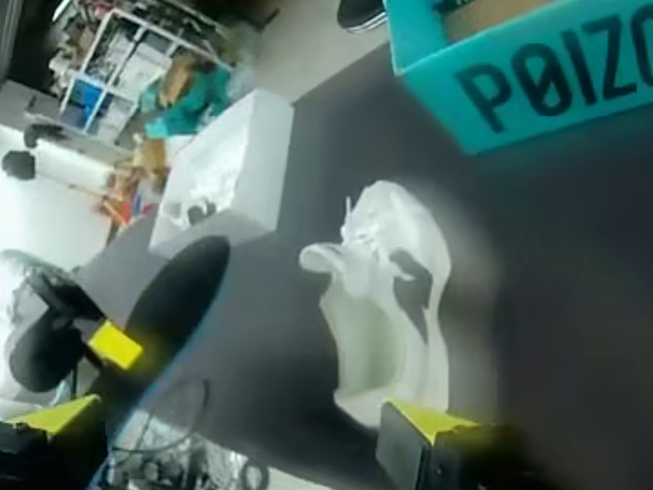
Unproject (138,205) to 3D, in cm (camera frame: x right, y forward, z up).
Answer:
(-213.3, 401.2, 47.3)

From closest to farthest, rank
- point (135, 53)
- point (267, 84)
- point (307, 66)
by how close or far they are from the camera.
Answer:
1. point (307, 66)
2. point (267, 84)
3. point (135, 53)

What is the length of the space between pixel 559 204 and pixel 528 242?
5.3 cm

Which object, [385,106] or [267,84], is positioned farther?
[267,84]

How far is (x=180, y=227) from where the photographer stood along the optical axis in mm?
848

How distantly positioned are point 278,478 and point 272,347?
1.17 metres

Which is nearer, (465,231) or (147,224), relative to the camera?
(465,231)

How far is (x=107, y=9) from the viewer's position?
100.41 inches

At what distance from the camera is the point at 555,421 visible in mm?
277

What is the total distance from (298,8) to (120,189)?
3.47 m

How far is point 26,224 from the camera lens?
369.7cm

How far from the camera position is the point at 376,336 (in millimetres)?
353

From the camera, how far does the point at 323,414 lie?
0.46 meters

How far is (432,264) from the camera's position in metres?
0.41

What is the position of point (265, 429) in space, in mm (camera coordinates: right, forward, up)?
(-82, 521, -274)

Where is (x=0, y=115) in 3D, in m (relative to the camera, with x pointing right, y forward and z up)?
(-4.246, 3.566, 1.890)

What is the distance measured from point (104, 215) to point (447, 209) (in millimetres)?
5285

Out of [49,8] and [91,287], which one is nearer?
[91,287]

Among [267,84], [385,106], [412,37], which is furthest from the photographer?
[267,84]

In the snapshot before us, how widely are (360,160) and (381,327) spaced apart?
314mm

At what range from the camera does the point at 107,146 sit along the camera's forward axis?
4572mm

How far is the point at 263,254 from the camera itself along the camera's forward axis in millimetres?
683

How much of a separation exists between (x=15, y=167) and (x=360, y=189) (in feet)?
16.05
